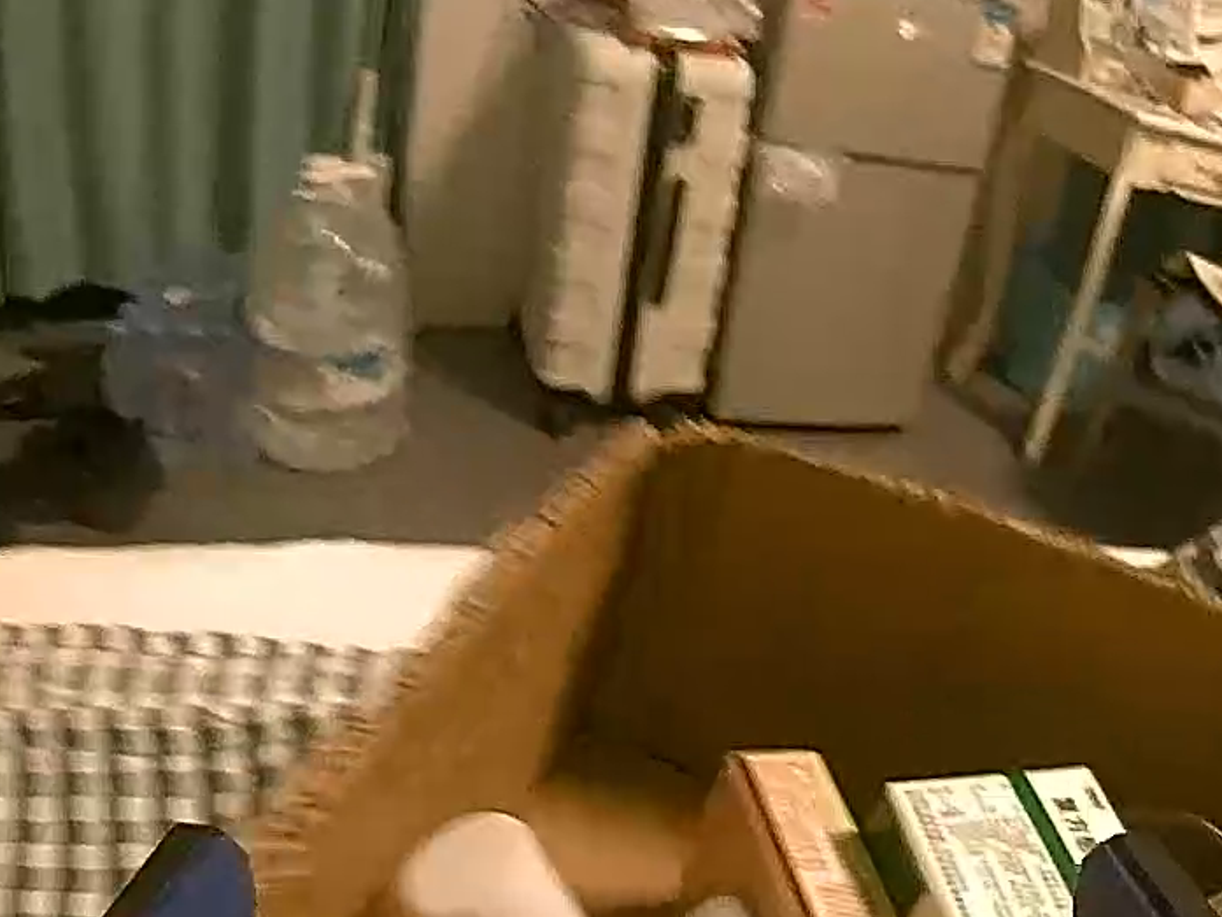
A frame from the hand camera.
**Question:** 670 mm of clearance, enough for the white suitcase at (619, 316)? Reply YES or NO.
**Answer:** YES.

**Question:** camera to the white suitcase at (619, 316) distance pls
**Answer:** It's 1695 mm away.

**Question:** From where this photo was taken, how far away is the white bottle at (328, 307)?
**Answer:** The white bottle at (328, 307) sits about 1430 mm away.

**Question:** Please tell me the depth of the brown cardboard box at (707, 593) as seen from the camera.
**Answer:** 361 mm or so.

